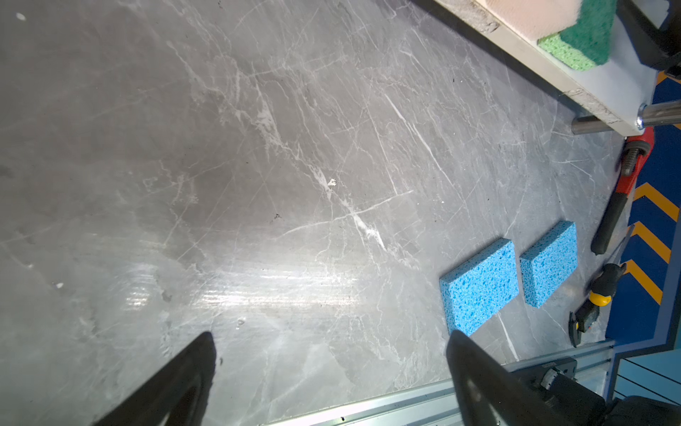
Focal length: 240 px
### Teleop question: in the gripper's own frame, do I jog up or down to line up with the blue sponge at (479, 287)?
down

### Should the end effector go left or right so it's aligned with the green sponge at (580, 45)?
right

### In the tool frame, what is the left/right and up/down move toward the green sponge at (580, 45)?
21.0 cm to the right, 11.3 cm up

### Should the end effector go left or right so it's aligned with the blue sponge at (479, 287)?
right

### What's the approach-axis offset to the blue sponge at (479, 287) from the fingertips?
14.9 cm

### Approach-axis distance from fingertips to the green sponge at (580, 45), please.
17.6 cm

